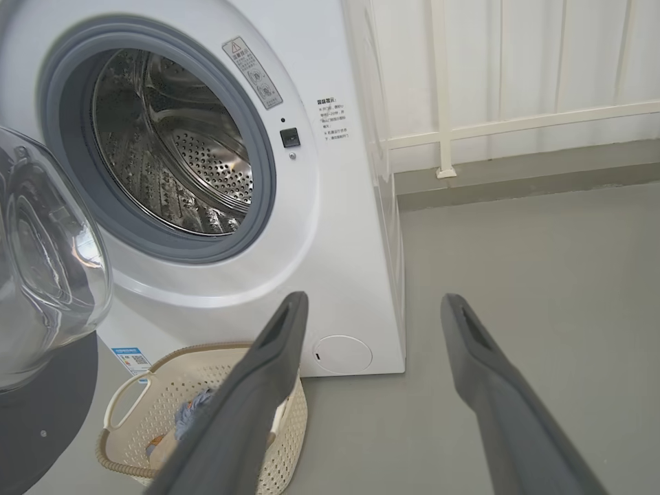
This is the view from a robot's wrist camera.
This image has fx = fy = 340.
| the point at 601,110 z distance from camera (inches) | 38.8 |
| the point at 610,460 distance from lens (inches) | 15.8 |
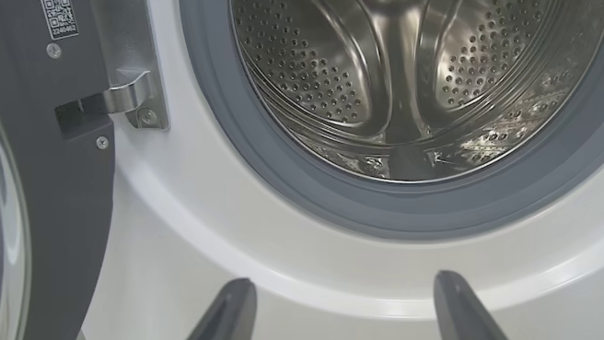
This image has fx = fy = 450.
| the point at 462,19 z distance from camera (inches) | 22.3 |
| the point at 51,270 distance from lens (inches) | 9.8 |
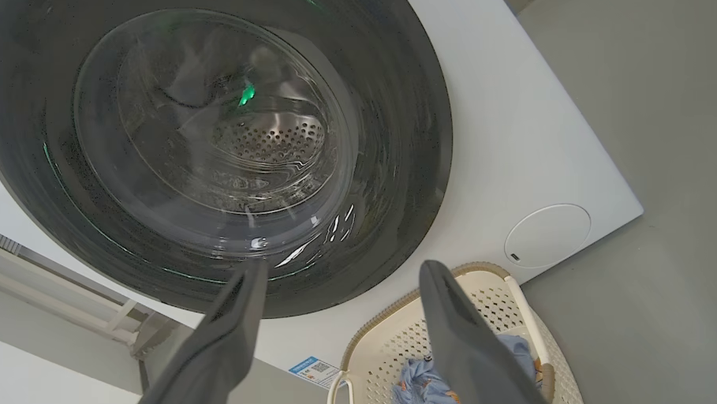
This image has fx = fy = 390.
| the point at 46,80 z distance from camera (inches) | 12.8 |
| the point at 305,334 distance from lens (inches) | 23.2 |
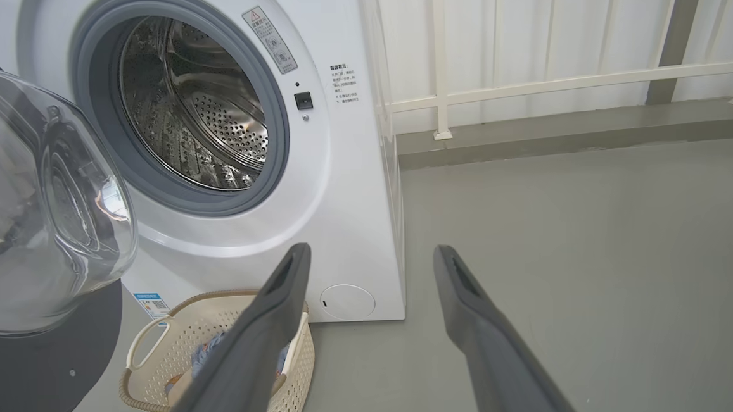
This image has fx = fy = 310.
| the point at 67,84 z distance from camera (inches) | 16.3 |
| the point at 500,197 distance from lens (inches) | 36.6 |
